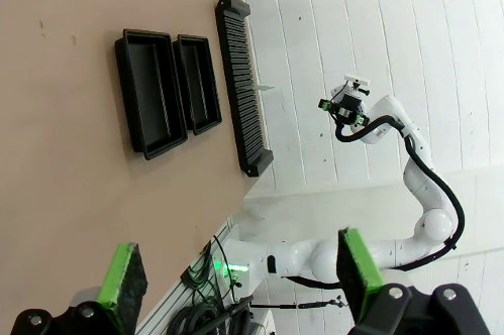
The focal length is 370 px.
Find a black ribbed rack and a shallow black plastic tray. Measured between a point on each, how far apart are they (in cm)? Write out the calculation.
Black ribbed rack: pixel (255, 158), depth ~ 101.1 cm
Shallow black plastic tray: pixel (144, 52), depth ~ 57.2 cm
Difference across the image ~ 27.5 cm
Depth difference = 101.1 - 57.2 = 43.9 cm
Distance = sqrt(difference across the image**2 + depth difference**2) = sqrt(27.5**2 + 43.9**2) = 51.8 cm
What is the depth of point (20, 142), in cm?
32.6
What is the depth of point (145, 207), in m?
0.535
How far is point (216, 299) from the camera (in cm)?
99.1
